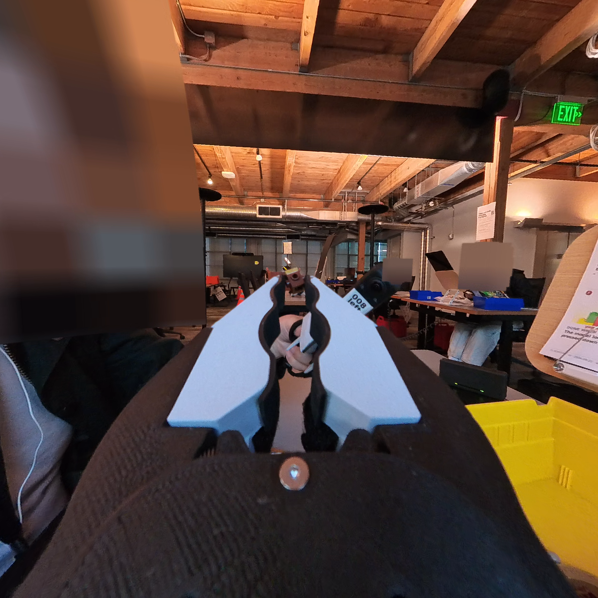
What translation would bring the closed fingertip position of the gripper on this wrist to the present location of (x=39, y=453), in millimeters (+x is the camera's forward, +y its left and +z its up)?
(137, 298, -192)

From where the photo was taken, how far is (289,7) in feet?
7.600

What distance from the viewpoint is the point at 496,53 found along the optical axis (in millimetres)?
2771

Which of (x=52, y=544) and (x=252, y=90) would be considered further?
(x=252, y=90)

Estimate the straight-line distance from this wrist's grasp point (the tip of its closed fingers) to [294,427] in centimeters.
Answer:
36.0

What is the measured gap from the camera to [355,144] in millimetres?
2813

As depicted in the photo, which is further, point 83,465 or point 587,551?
point 83,465

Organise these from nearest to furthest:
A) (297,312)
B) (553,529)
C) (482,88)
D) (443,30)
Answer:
(553,529), (297,312), (443,30), (482,88)

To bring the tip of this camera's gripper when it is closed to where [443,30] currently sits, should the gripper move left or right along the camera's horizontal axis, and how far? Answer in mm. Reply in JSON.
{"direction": "right", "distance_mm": 1311}

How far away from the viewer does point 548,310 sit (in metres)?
0.393

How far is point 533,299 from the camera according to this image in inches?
97.51

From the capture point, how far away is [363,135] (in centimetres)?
280.2

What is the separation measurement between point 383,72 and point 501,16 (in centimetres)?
107.4

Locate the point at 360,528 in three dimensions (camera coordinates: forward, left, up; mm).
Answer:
(43, -11, -39)

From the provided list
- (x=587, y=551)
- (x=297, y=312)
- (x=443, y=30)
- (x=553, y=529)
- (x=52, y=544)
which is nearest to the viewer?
(x=52, y=544)

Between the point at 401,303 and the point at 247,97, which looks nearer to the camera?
the point at 247,97

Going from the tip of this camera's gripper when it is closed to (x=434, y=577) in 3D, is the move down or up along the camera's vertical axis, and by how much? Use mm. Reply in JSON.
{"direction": "down", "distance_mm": 56}

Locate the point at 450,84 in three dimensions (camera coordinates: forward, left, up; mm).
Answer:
(2878, -1738, 2464)

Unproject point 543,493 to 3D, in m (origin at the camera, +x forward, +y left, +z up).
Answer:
(0.299, -0.291, -0.231)

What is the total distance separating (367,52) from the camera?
8.982 feet

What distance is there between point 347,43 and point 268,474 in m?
3.806

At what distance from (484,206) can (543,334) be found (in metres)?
3.690

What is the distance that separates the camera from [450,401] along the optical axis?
0.224ft

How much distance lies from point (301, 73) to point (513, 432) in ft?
11.610

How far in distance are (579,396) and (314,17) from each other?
3707mm

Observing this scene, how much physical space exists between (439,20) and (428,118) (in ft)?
2.557

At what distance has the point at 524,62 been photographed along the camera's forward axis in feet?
9.026
